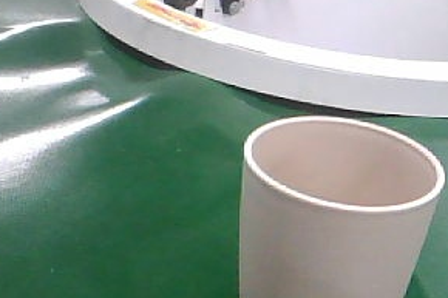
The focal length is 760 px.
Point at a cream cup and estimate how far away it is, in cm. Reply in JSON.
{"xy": [339, 233], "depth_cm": 26.3}
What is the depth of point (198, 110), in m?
0.563
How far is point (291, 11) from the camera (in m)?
1.108
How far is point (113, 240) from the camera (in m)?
0.405
